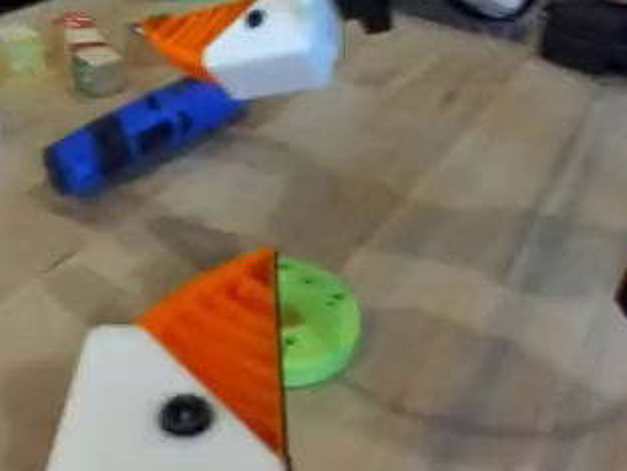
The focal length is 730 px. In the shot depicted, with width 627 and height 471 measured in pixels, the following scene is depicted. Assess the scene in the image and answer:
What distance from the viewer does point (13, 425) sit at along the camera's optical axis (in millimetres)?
332

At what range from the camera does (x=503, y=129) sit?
649 mm

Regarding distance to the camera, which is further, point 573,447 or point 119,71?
point 119,71

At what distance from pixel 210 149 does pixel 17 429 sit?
279mm

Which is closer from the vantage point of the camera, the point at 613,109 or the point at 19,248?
the point at 19,248

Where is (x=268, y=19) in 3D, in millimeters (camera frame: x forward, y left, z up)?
(337, 21, 100)

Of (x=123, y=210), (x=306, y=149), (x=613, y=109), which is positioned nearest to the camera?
(x=123, y=210)

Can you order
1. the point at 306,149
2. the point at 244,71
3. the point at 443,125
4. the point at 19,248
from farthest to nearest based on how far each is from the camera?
the point at 443,125
the point at 306,149
the point at 19,248
the point at 244,71

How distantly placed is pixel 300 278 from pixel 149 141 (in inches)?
6.52

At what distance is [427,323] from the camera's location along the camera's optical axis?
430 millimetres

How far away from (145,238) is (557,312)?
259 mm

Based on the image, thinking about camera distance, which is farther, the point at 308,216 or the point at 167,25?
the point at 308,216

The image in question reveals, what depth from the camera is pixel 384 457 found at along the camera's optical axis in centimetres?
34.9

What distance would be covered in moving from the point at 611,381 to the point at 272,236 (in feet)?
0.72

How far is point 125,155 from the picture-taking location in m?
0.49

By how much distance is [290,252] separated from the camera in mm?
467

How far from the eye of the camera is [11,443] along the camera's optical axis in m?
0.32

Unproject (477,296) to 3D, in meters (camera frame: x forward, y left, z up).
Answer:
(0.457, -0.101, -0.038)

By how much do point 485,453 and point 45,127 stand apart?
1.294 feet

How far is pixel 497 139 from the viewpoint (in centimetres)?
63.0

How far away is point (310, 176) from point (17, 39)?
0.28m

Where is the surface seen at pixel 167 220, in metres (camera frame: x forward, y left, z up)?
(0.477, 0.096, 0.010)

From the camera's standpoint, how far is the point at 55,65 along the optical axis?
2.089ft
